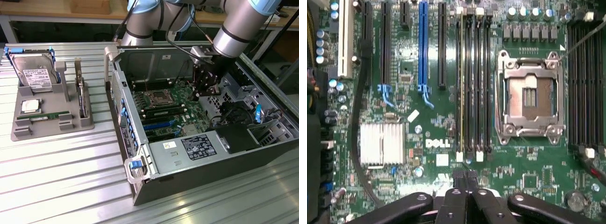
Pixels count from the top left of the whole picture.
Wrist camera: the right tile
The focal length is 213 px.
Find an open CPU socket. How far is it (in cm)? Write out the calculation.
Location: (530, 95)
Edge pixels: (529, 58), (529, 136)
Span in the image = 136 - 58 = 78 px
Physical span: about 8.4 cm
Distance = focal length * physical span / span in the image = 213 * 8.4 / 78 = 22.9 cm
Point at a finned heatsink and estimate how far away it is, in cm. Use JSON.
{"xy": [382, 143], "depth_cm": 22.1}
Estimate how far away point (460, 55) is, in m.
0.230
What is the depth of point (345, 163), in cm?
22.7
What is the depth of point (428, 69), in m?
0.230
